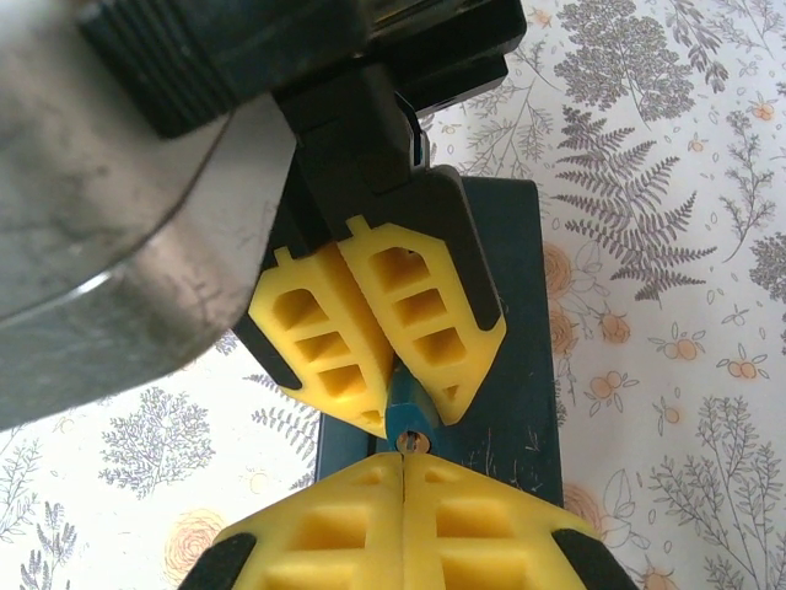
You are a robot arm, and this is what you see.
claw tip to the padlock at x=407, y=414 distance ... 2.1 centimeters.
